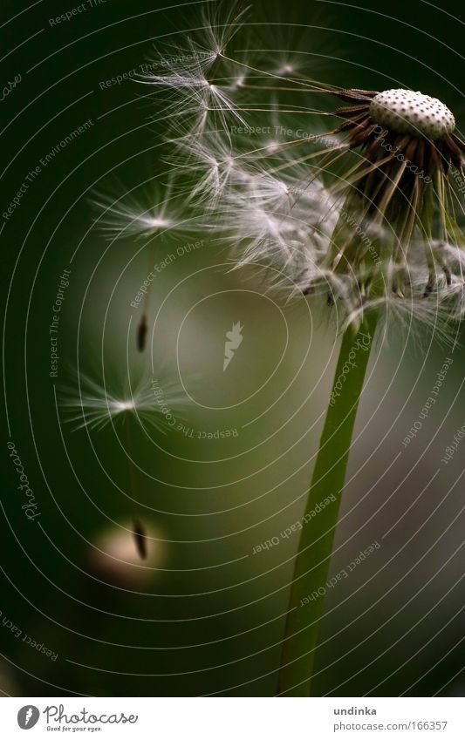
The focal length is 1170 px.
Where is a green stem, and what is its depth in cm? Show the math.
Position in the image: (325, 515)
Opposite edges: (289, 695), (367, 314)
Size in pixels = sqrt((367 - 289)**2 + (695 - 314)**2) = 389 px
Real size ~ 3.7 cm
Depth = focal length * real size / size in pixels = 1170 * 3.7 / 389 = 11.1 cm
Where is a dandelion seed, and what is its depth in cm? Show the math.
Position in the image: (126, 403)
Opposite edges: (62, 404), (188, 401)
Size in pixels = sqrt((188 - 62)**2 + (404 - 401)**2) = 126 px
Real size ~ 1.4 cm
Depth = focal length * real size / size in pixels = 1170 * 1.4 / 126 = 13.0 cm
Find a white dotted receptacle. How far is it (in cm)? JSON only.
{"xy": [412, 113], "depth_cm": 10.1}
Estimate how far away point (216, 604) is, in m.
0.129
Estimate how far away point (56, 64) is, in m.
0.129
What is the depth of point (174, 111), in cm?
12.4
